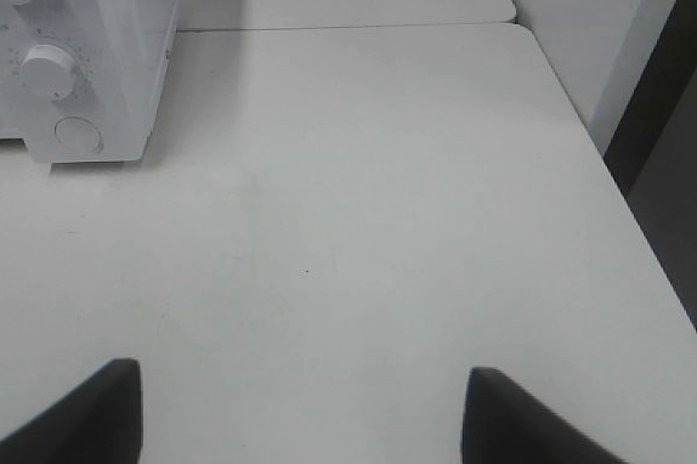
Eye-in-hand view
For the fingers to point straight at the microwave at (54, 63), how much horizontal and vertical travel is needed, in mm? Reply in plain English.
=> 169 millimeters left and 40 millimeters up, then it's aligned.
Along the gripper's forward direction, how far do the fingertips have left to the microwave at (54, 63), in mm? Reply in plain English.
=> 343 millimeters ahead.
